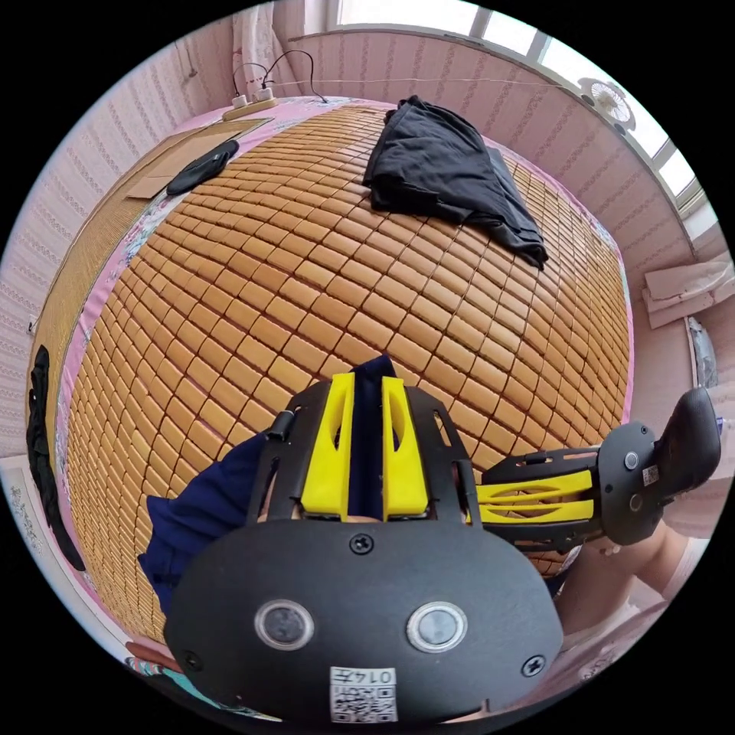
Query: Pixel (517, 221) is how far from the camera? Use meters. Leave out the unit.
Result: 0.251
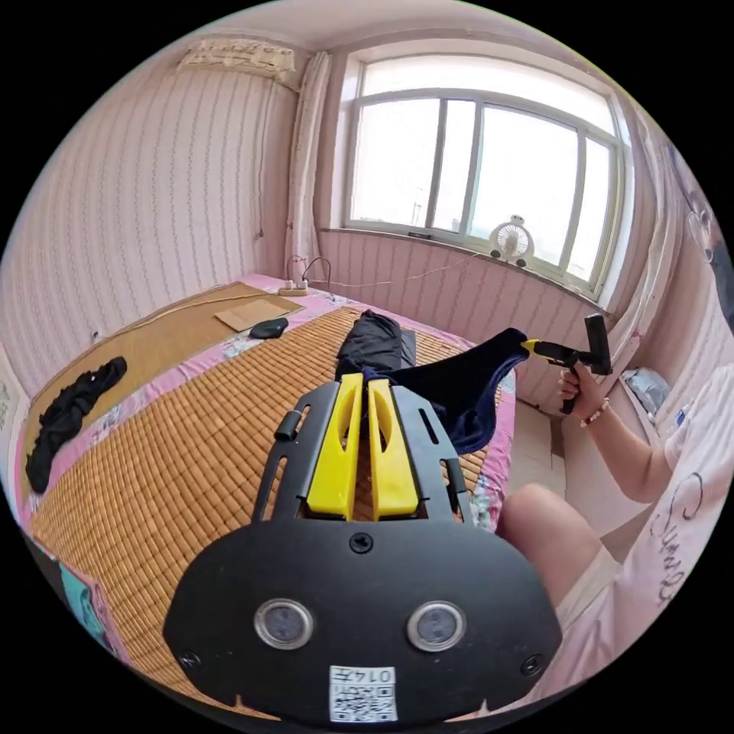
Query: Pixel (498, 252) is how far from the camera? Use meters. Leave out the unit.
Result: 1.144
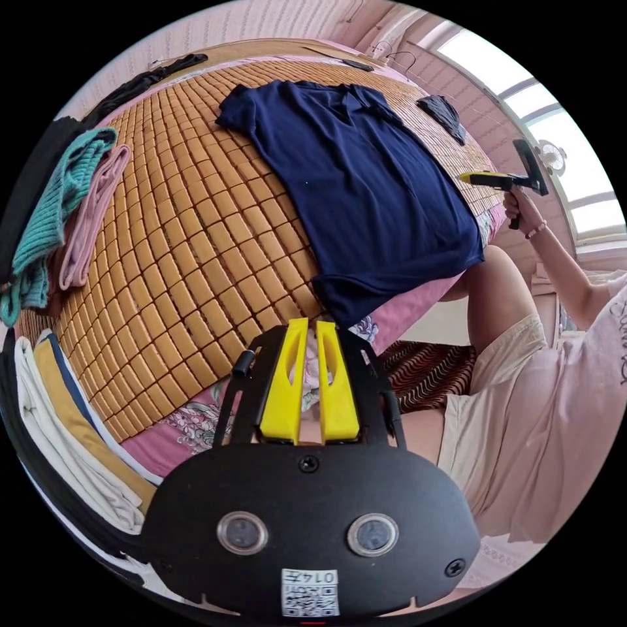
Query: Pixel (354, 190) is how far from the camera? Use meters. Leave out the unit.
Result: 0.239
